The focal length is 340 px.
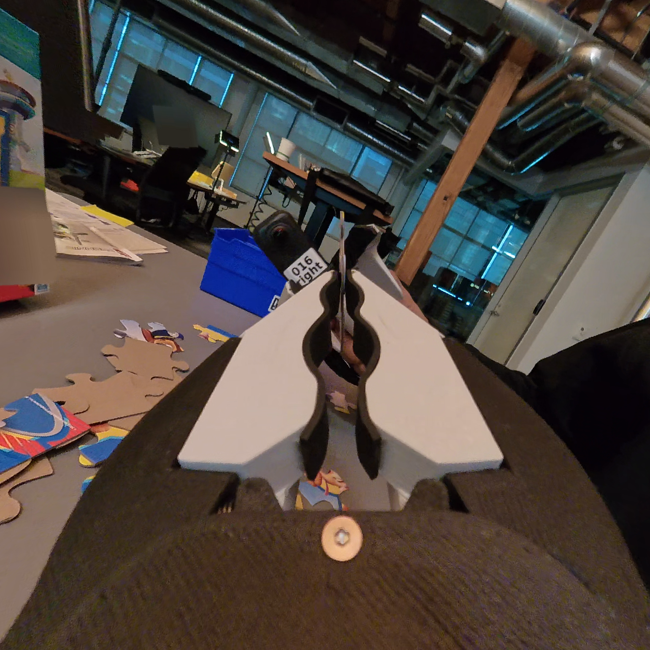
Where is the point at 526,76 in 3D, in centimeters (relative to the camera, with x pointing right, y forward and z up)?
(189.9, 291.6, 232.4)

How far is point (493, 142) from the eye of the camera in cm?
377.4

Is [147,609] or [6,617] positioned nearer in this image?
[147,609]

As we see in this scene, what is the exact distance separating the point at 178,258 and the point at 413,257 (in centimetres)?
257.1

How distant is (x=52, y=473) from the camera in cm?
19.3

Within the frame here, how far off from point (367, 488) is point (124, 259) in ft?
1.561

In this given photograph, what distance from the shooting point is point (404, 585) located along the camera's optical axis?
4.7cm

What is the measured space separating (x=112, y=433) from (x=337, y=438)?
0.191 metres

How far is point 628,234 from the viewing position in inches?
102.62

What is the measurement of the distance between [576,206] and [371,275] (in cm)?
424.2

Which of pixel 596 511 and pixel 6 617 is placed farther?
pixel 6 617

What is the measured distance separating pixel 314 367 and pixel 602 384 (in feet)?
1.226

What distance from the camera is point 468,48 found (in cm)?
247.7

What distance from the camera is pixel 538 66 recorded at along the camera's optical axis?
2.783 m

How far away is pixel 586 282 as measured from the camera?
2.729m

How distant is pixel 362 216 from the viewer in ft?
5.714

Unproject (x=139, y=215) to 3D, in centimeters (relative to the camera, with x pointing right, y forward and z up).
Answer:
(-117.1, 222.9, 71.2)

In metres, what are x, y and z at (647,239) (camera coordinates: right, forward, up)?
(2.682, 2.587, 0.711)

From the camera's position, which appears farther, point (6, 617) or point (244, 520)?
point (6, 617)

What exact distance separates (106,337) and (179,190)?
2570mm

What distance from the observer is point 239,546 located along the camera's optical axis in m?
0.052
